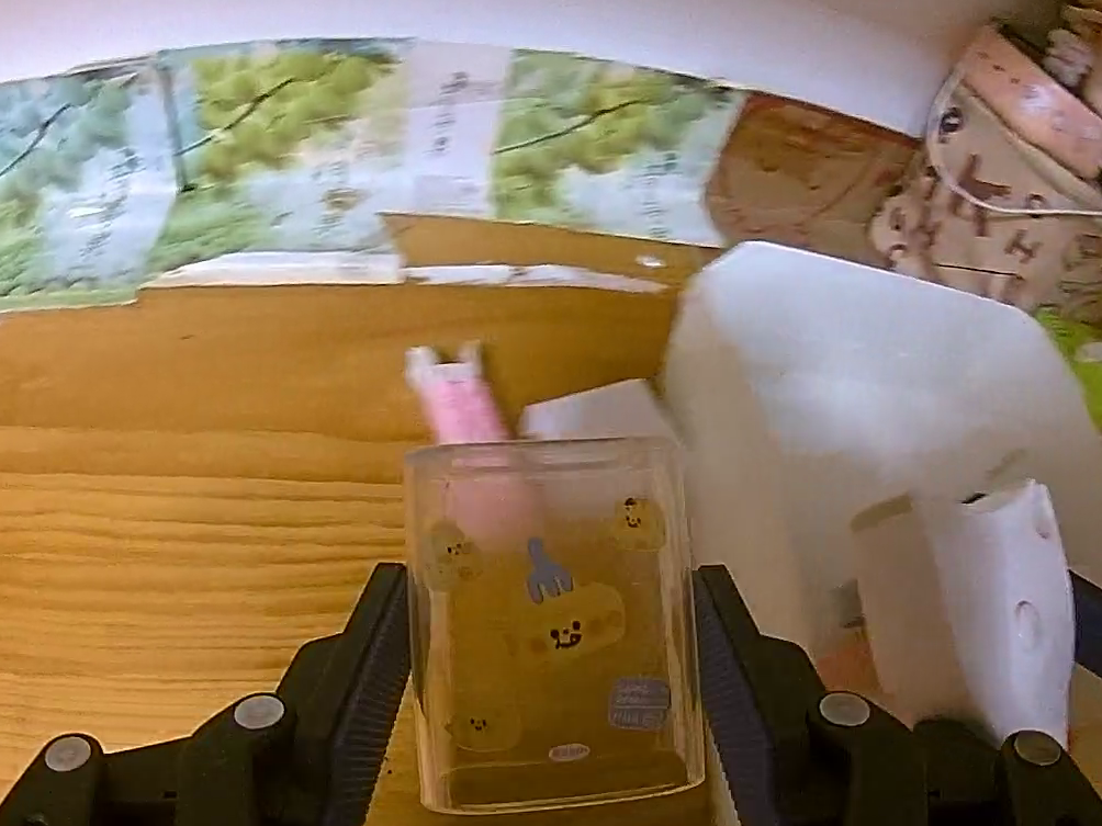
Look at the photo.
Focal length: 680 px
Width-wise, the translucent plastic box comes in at 4.2 centimeters.
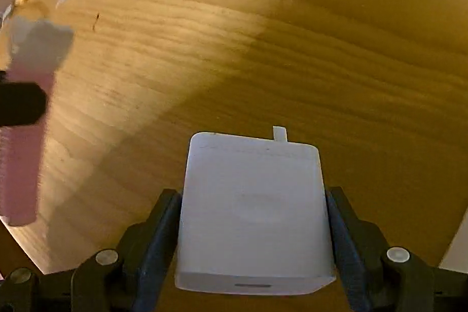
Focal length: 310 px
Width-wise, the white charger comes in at 4.9 centimeters.
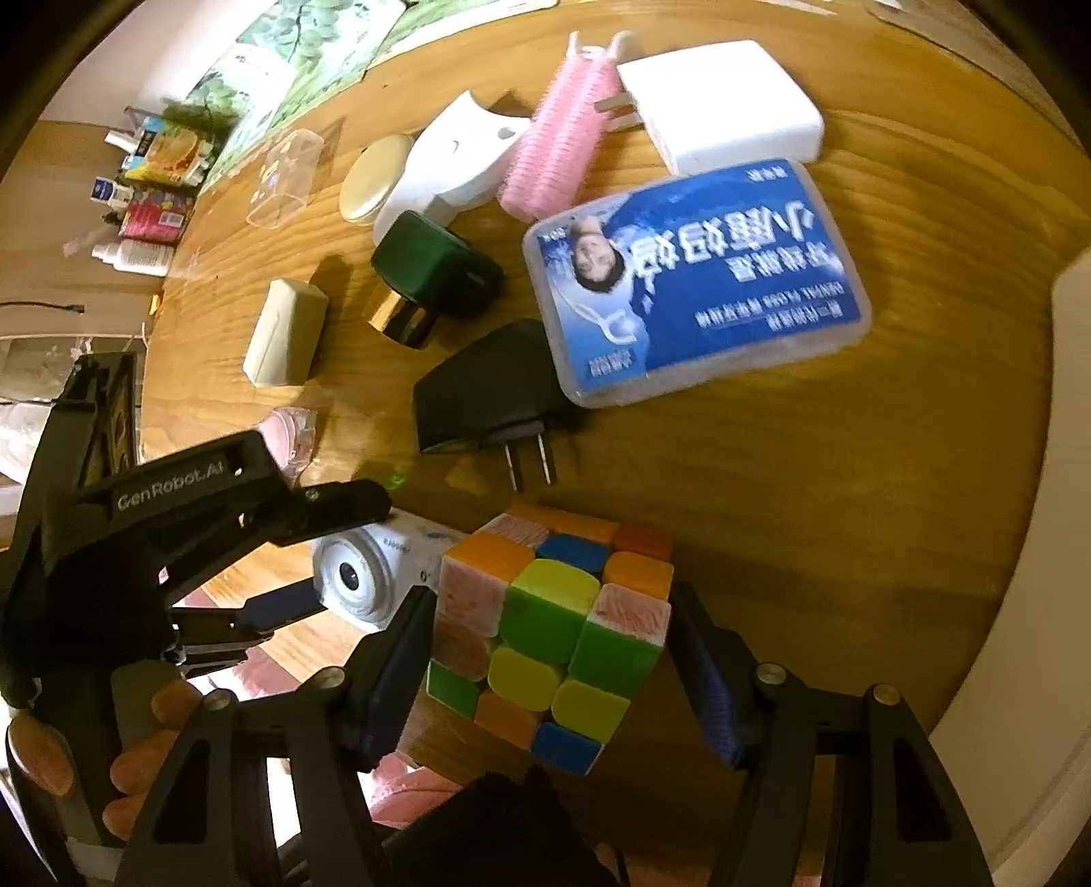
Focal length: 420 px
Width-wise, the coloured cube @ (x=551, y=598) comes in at 1.8 centimeters.
